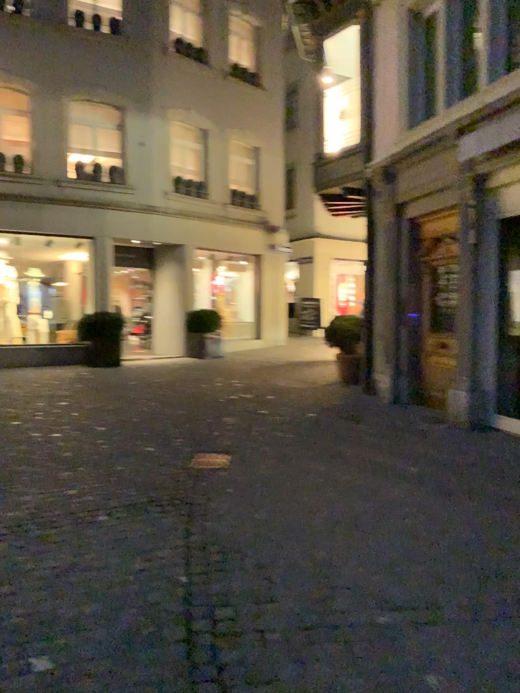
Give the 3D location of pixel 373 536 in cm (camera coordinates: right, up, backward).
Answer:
(66, -113, -330)

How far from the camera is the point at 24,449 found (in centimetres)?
498

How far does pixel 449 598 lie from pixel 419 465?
2.07 meters

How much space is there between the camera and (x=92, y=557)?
2992 mm

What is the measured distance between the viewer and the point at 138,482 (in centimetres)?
428

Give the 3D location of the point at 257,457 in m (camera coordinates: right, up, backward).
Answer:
(-0.01, -1.03, -4.98)

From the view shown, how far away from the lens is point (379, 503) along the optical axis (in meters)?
3.81

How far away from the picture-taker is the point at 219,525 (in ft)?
11.4

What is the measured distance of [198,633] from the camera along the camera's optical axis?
2338 mm

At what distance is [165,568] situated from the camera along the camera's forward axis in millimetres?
2896

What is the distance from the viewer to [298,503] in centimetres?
384

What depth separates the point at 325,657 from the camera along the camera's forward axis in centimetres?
217

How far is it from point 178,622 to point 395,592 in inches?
38.8

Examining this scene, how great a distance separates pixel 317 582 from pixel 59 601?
1181 millimetres

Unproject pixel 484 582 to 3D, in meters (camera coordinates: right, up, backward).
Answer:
(1.07, -1.15, -2.71)
